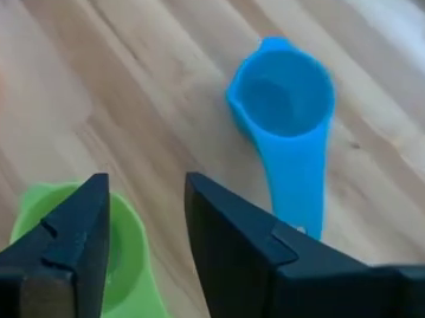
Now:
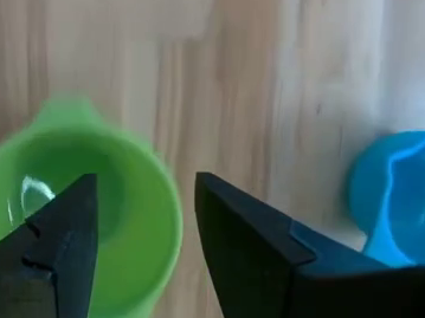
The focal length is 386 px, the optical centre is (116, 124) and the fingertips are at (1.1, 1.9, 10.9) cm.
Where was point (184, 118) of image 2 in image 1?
[117, 158]
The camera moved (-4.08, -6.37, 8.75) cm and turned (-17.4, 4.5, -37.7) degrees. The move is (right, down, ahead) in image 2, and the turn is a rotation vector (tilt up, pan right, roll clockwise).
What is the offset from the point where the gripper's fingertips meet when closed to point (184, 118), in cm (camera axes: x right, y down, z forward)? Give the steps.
In image 1: (117, 158)
Lens distortion: small
Without the rotation = (117, 158) rotated by (17.4, -4.5, 37.7) degrees = (105, 31)
Shift in y = 31 - 118 = -87 px
Pixels from centre = 31 - 124 = -93 px
Depth = (focal length · move down - pixels from centre · move ahead) / shift = (386 · (-6.37) - (-93) · 8.75) / (-87) = (-2458.82 - (-813.75)) / (-87) = -1645.07 / (-87) = 18.9 cm
Right of the camera = (x - centre x) · depth / focal length = (184 - 116) · 18.9 / 386 = 3.3 cm
Down from the camera = (y - centre y) · depth / focal length = (118 - 124) · 18.9 / 386 = -0.3 cm
Offset = (right, down, depth) - fingertips = (3.3, -0.3, 18.9) - (1.1, 1.9, 10.9) = (2.2, -2.2, 8.0) cm
Between the fingers? no
